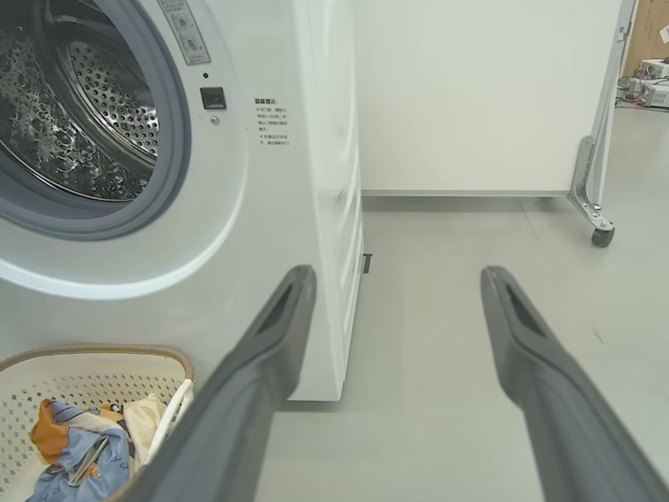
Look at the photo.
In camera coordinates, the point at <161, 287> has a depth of 0.532 m.
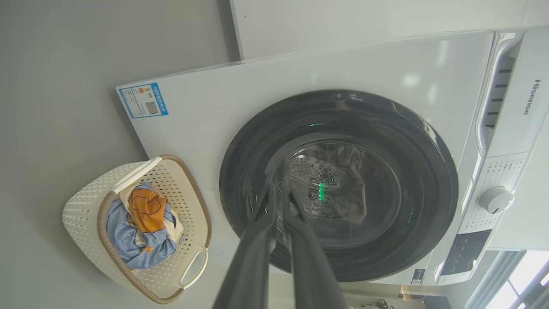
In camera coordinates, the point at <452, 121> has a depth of 0.347 m.
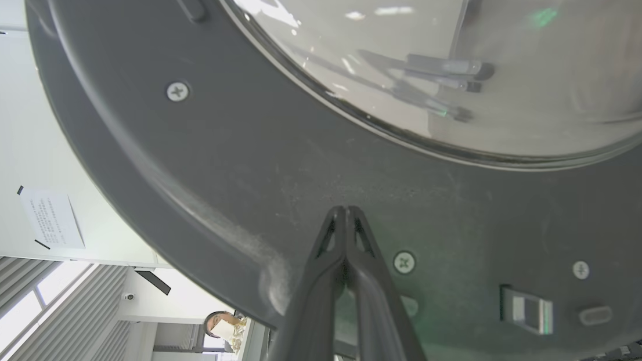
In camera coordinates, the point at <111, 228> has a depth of 1.343 m.
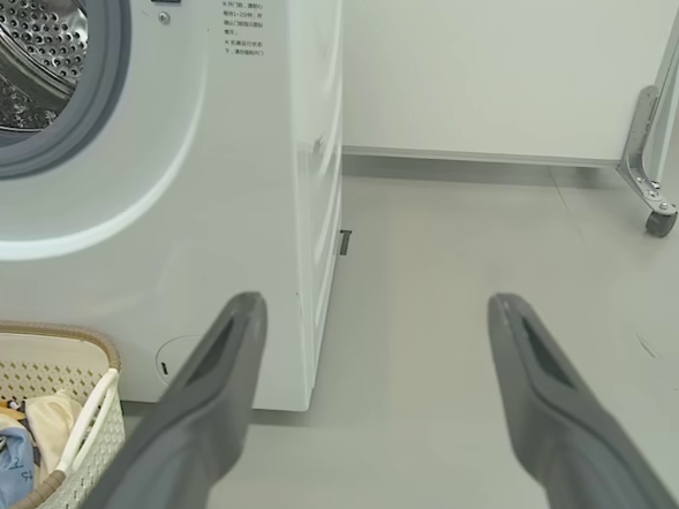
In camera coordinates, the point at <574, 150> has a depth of 1.119 m.
